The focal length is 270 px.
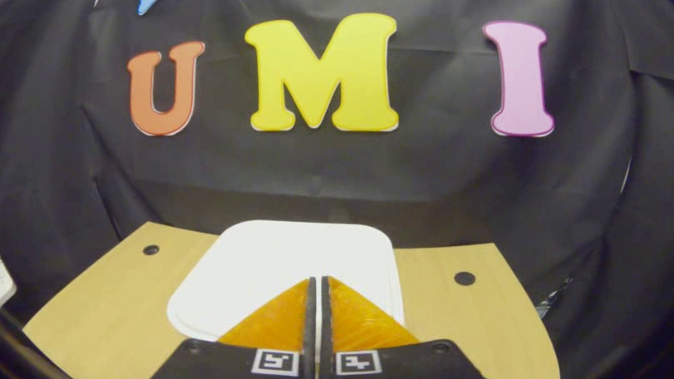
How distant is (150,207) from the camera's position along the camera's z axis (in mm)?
740

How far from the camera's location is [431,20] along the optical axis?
44.4 cm

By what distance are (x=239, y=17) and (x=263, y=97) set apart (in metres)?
0.27

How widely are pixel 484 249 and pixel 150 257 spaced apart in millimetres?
915

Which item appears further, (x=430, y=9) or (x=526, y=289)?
(x=526, y=289)

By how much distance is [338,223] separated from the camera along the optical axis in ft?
2.15

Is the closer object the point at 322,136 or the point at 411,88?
the point at 411,88

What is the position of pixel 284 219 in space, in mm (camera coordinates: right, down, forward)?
(-133, 87, 669)

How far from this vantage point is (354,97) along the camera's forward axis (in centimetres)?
54.0

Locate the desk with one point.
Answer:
[103, 305]

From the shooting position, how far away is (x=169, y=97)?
0.59 meters

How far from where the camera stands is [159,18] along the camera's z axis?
49.4cm

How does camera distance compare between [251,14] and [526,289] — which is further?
[526,289]

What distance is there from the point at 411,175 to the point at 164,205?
2.439ft

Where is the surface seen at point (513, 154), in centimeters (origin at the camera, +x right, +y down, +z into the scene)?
(41.0, -8.0, 51.0)

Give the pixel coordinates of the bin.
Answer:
(287, 260)

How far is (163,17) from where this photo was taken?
49.5cm

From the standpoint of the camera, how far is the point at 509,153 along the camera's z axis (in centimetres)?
51.2

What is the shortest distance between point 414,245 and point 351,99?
0.45 m
